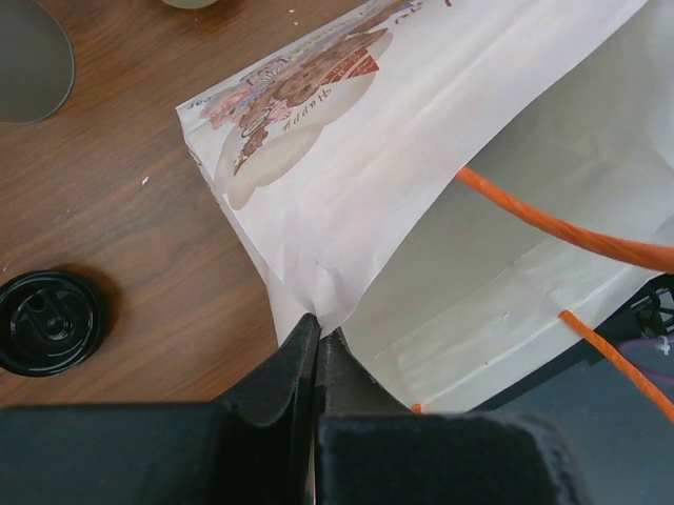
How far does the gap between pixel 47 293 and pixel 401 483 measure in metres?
0.419

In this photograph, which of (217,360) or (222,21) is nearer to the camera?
(222,21)

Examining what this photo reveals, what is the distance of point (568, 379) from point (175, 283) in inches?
16.53

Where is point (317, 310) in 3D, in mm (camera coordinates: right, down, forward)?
(-9, 18, 136)

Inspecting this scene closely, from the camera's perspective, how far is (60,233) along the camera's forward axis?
14.46 inches

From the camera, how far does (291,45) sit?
0.358 meters

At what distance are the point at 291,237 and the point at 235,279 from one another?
0.851ft

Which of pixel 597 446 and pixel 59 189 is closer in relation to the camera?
pixel 59 189

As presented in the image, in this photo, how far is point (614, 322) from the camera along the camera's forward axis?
43.5 centimetres

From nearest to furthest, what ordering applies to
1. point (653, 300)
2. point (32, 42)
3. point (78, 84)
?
1. point (32, 42)
2. point (78, 84)
3. point (653, 300)

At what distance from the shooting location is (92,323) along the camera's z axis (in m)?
0.351

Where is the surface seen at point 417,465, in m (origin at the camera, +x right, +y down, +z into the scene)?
(0.006, 0.016, 0.031)

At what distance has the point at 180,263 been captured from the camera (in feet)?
1.258

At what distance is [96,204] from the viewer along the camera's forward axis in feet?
1.203

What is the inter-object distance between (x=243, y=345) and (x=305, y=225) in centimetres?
28.9

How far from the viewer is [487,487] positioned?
30 mm

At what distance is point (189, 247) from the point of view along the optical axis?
0.382m
